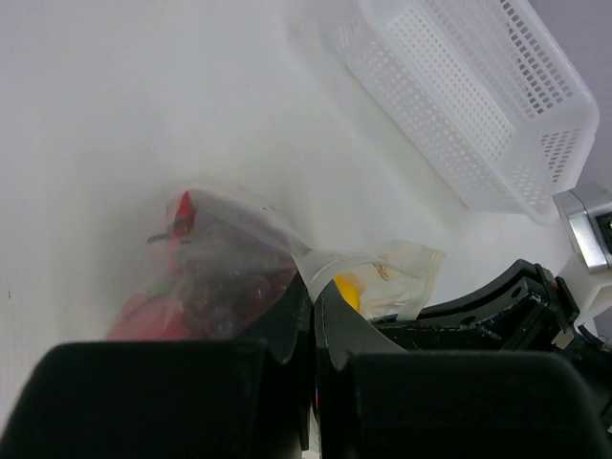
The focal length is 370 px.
What is the Euclidean distance between the point at [419, 126] and the point at [14, 104] (mm)? Roughly is fine. Use a full sentence.
Answer:
The distance of the point at [419, 126] from the point at [14, 104] is about 413 mm.
Tell me how far it is between the point at [173, 247] and the point at [543, 159]. (in mm) Roughly is fine. Use a full sentence.
Answer:
Measured in 3D, the distance from the point at [173, 247] to the point at [543, 159] is 501 mm.
How much further from the camera does the point at [173, 247] appear to be than the point at [585, 285] (mm)? Roughly is fine. Use a full sentence.
Answer:
The range offset of the point at [173, 247] beyond the point at [585, 285] is 145 mm.
